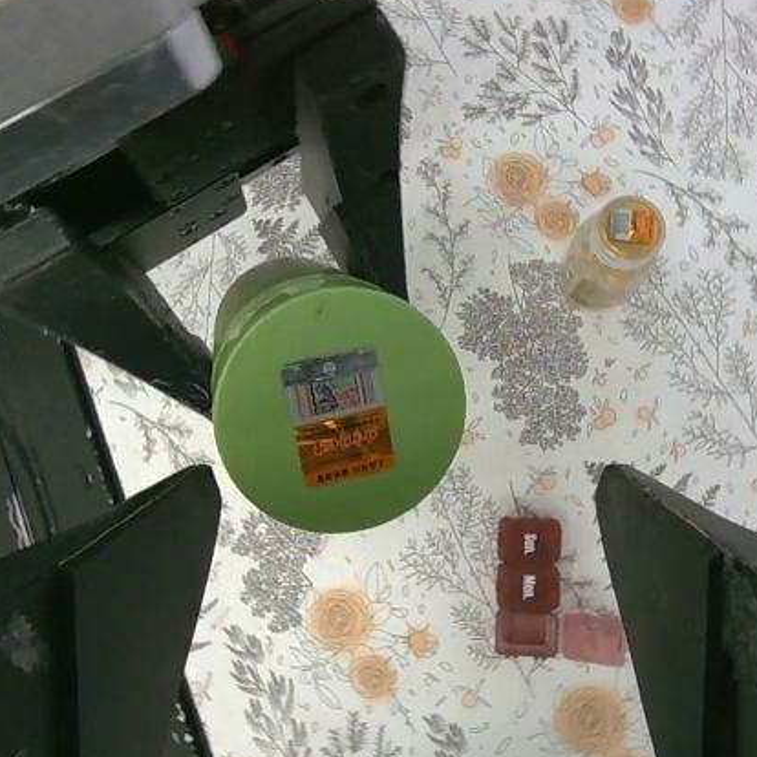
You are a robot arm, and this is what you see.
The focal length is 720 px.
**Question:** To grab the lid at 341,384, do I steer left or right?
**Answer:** Hmm, left.

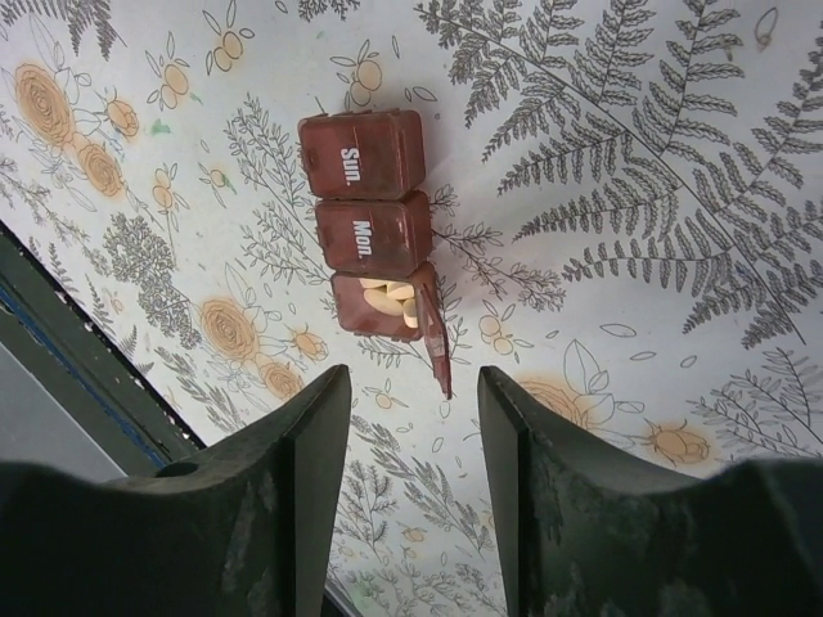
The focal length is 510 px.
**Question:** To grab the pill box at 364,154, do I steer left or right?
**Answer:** Hmm, left.

